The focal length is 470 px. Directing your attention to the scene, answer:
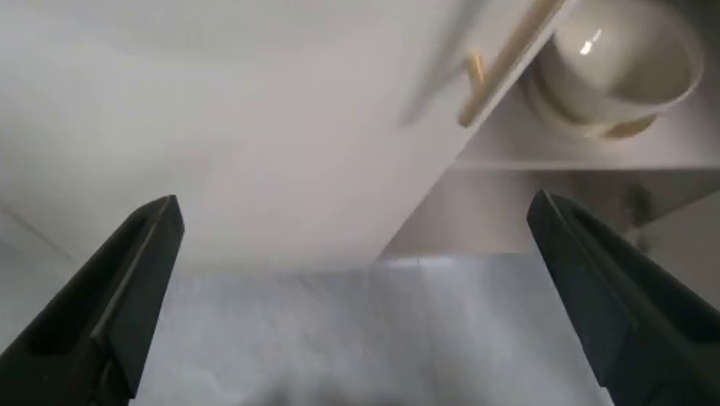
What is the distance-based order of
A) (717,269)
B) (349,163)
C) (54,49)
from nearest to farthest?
(54,49)
(349,163)
(717,269)

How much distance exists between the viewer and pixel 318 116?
1.023ft

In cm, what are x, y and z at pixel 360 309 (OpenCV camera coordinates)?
(-0.2, 18.5, 80.6)

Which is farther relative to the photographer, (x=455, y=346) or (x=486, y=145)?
(x=455, y=346)

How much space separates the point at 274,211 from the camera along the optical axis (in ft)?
1.520

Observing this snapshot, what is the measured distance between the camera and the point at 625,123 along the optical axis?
51.3 centimetres

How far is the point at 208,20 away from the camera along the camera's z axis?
0.220 meters

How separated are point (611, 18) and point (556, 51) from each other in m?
0.146

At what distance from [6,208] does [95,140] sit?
6.13 inches

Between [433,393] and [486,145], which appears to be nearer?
[486,145]

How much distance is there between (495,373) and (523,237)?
0.832 feet

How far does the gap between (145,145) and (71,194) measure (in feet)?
0.365

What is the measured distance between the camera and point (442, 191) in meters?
0.743

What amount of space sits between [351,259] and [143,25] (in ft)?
1.609

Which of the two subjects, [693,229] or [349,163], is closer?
[349,163]

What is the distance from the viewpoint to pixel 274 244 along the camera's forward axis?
565mm

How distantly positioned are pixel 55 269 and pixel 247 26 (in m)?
0.433

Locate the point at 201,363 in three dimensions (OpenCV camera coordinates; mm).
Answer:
(-253, 254, 713)

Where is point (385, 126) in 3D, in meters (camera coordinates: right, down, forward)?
(0.017, -0.053, 0.336)

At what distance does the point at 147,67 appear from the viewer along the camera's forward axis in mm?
244

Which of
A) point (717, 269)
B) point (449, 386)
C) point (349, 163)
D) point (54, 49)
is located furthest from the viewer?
point (449, 386)

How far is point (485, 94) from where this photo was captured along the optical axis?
0.292 meters

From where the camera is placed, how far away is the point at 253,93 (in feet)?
0.914
